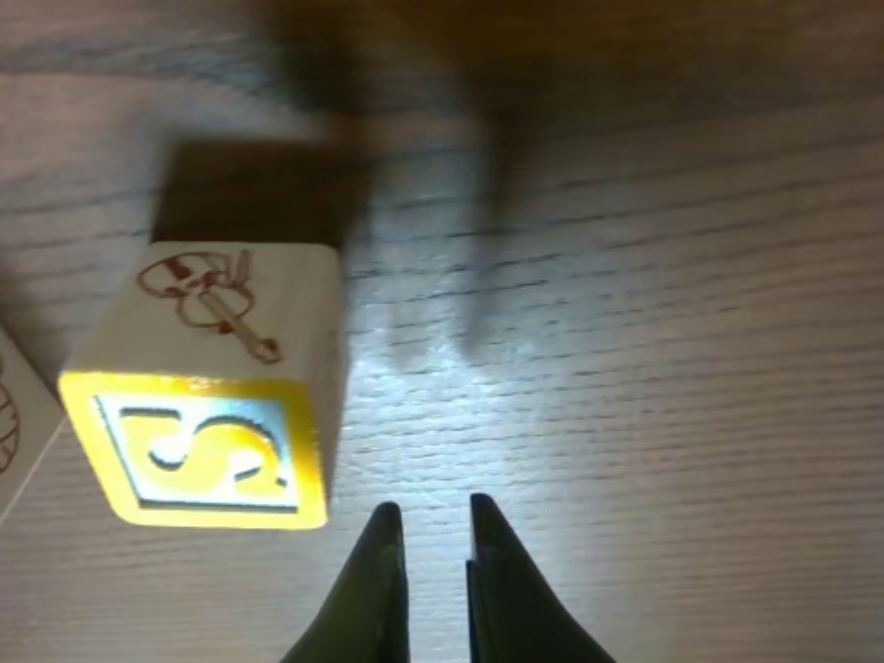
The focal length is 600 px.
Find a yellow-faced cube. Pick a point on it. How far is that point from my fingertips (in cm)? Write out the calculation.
Where the fingertips would meet: at (418, 548), depth ≈ 9.5 cm
Yellow-faced cube: at (201, 376), depth ≈ 6.9 cm
Forward = object depth - fingertip depth = 6.9 - 9.5 = -2.6 cm
Right of the fingertips ≈ -2.5 cm
Down from the fingertips ≈ -2.9 cm
Distance = √(forward² + right² + down²) = √((-2.6)² + (-2.5)² + (-2.9)²) = 4.6 cm
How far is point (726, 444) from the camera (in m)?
0.118
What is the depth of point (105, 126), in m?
0.080
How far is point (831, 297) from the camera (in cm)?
9.6
